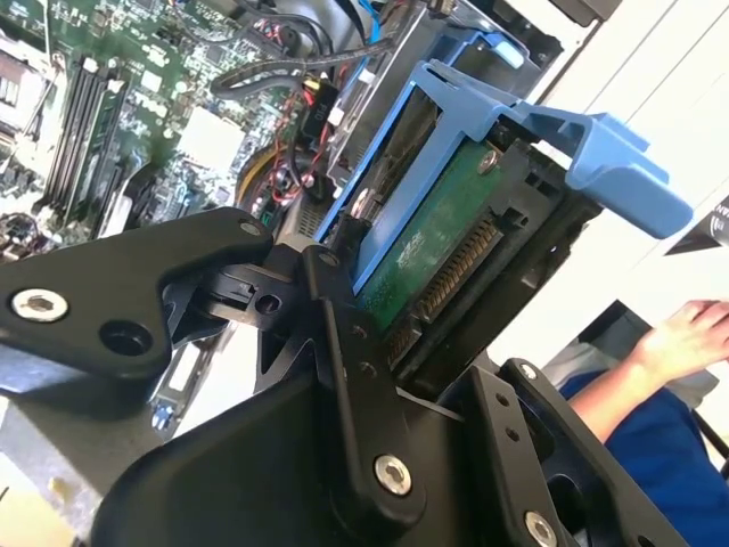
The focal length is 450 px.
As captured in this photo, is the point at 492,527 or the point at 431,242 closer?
the point at 492,527

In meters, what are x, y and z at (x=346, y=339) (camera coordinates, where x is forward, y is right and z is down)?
(0.088, -0.003, 0.013)

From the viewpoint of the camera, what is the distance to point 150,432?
6.8cm

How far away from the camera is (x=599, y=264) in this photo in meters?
0.470

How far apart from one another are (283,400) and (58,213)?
431 mm

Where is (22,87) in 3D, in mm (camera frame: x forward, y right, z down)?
(361, -276, -149)

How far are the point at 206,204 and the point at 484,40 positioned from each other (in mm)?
279

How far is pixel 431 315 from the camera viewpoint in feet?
0.361

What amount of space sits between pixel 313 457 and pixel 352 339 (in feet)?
0.083

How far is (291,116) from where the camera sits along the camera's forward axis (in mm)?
376

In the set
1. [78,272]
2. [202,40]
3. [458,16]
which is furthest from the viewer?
[202,40]

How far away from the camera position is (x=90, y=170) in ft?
1.250

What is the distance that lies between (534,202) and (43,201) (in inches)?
17.84

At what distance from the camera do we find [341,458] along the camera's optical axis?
2.59 inches

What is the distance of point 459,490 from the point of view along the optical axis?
0.082 m

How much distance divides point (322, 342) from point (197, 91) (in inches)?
13.59

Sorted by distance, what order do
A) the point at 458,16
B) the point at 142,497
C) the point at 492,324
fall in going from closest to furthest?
the point at 142,497, the point at 492,324, the point at 458,16

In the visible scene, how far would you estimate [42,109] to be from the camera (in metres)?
0.370

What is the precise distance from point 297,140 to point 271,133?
0.069 m

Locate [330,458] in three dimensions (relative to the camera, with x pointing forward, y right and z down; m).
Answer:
(0.068, -0.005, 0.028)

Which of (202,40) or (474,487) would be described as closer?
(474,487)

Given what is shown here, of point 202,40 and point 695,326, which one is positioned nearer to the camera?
point 202,40

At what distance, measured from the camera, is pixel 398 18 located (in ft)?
0.867
